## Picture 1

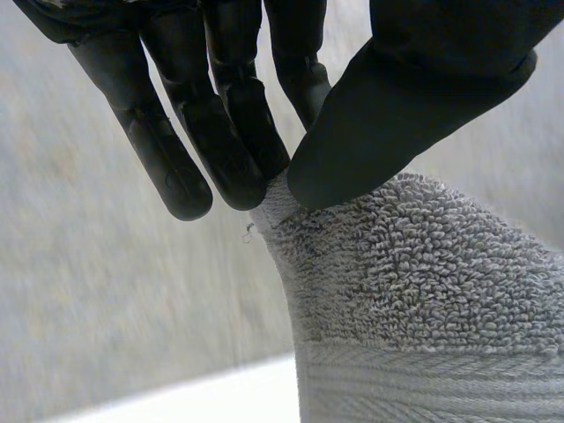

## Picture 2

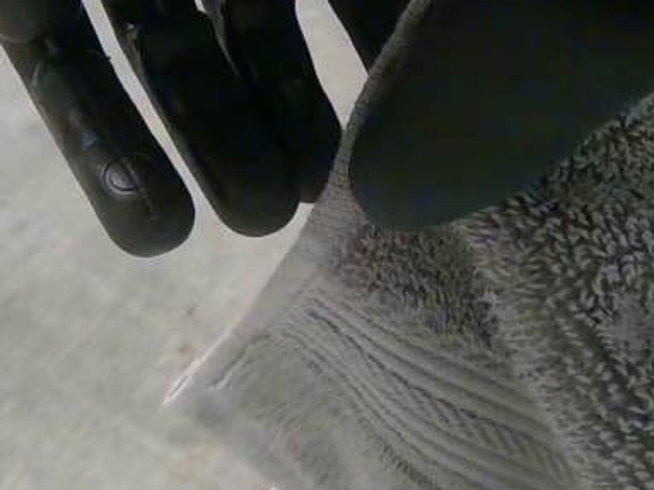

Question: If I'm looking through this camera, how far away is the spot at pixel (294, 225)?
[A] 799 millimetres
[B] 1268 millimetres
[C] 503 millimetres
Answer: [A]

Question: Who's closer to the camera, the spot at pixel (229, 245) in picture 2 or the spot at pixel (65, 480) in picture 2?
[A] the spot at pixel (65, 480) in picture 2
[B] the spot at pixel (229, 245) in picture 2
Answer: [A]

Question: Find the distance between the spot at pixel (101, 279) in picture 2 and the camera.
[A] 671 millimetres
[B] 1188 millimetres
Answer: [A]

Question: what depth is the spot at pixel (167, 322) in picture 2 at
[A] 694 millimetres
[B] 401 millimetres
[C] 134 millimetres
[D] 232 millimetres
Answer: [A]

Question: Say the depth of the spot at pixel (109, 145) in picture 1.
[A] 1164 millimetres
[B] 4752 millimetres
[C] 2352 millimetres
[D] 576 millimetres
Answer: [D]

